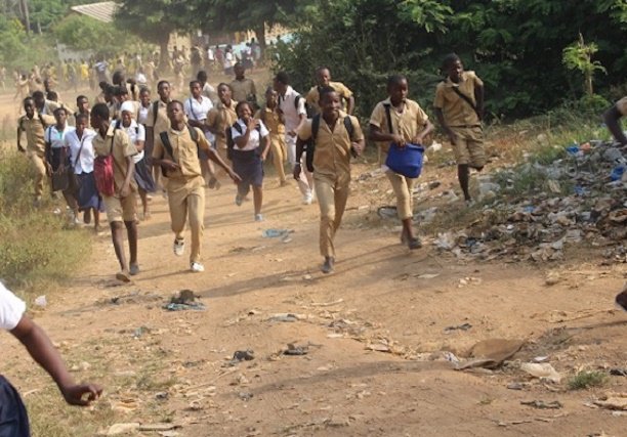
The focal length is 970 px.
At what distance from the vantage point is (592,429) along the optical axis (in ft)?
15.5

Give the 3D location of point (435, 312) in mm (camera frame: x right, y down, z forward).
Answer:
(977, 752, 7754)

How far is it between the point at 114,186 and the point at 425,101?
7.46 metres

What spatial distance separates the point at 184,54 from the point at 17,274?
3723 cm

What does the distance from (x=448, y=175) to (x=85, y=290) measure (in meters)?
5.30

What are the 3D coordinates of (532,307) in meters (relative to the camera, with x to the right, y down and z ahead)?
(1.67, 0.68, 7.40)

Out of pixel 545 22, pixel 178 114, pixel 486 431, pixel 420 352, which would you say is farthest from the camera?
pixel 545 22

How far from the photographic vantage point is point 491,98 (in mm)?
16297

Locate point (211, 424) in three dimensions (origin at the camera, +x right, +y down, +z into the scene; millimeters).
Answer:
(-614, 1241, 5855)

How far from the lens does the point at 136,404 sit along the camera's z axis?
644cm

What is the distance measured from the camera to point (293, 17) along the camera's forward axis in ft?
74.4

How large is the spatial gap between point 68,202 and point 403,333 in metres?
7.97

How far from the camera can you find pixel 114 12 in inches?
1724

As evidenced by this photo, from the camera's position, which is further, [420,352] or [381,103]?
[381,103]

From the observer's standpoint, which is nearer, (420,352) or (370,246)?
(420,352)

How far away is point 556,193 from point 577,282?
2292 mm

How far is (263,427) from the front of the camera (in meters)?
5.59

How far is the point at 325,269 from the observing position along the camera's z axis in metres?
9.44

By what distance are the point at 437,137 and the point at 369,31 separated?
279cm

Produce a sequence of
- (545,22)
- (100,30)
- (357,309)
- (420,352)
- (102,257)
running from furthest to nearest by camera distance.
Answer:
(100,30)
(545,22)
(102,257)
(357,309)
(420,352)

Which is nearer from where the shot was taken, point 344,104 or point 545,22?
point 344,104

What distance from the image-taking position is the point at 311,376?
6.38 meters

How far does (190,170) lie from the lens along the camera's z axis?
10000 millimetres
